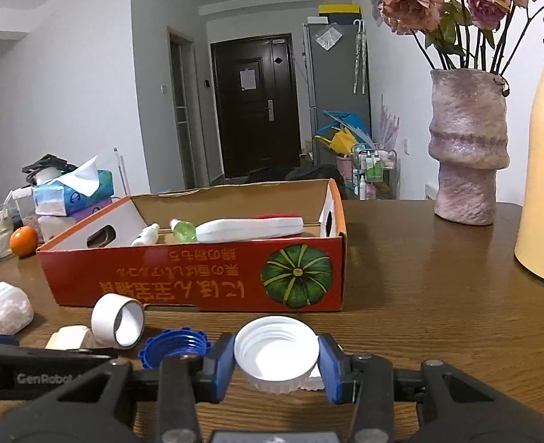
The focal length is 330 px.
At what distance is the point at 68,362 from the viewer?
12.5 centimetres

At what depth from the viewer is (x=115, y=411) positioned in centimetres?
6.0

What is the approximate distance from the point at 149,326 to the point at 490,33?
544 mm

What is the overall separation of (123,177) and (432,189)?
2458 millimetres

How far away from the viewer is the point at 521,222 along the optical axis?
326 millimetres

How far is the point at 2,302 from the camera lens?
25.6cm

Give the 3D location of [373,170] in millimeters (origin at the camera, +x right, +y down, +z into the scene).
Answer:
(590, -311, 1852)

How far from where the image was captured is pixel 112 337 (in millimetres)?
224

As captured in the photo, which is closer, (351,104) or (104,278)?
(104,278)

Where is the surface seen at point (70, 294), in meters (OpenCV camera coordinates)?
(-0.226, 0.075, 0.311)

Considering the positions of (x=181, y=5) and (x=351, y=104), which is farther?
(x=181, y=5)

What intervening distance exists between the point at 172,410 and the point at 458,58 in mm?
555

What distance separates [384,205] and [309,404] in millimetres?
451

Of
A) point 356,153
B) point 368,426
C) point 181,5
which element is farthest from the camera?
point 181,5

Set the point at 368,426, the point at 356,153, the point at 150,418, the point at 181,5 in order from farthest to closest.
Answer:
the point at 181,5, the point at 356,153, the point at 150,418, the point at 368,426

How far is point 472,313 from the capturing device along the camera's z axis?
0.24m

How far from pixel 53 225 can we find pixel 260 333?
529 mm

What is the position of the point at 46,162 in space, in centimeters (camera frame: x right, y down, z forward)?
(-45.2, -13.5, 54.0)

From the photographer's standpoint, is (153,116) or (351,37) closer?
(351,37)

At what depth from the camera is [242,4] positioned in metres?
3.90

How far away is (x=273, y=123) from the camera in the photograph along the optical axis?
182.51 inches

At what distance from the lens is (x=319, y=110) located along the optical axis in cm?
286.9

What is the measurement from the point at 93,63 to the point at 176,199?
2.85 meters
